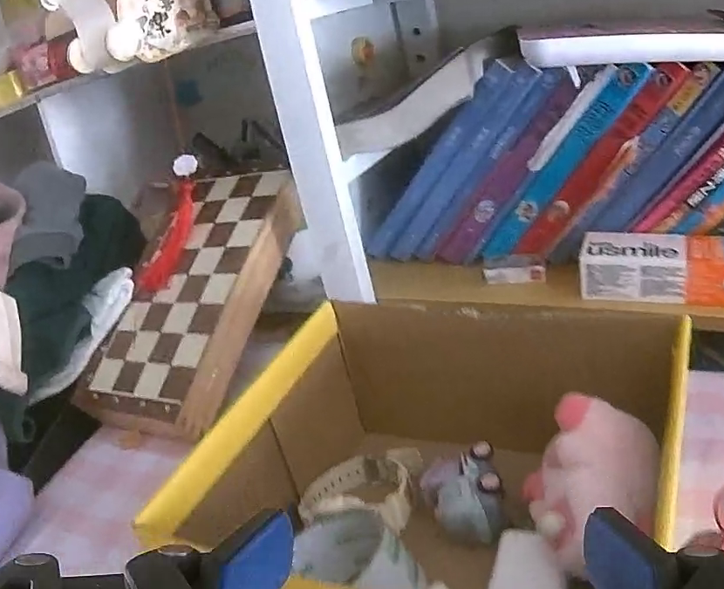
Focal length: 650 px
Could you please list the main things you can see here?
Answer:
I can see an open cardboard box, a pink plush toy, a watch-like band, a small grey-purple toy, a chessboard case, a red tassel, books, a usmile box, and some folded fabric.
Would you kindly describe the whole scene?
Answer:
An open cardboard box with yellow edges sits on a table with a checked cloth, holding several small items. Behind it are white shelves with a row of colourful books, and a wooden board and some piled fabric are to the left. Two blue-padded gripper fingers reach in from the bottom of the view.
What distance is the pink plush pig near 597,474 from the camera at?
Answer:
30.6 cm
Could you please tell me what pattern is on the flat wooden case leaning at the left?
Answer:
Brown and cream checkerboard squares
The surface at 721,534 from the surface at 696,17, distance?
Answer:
49.5 cm
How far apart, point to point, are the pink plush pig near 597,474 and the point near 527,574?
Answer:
6.7 cm
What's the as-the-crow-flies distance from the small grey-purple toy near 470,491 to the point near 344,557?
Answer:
8.3 cm
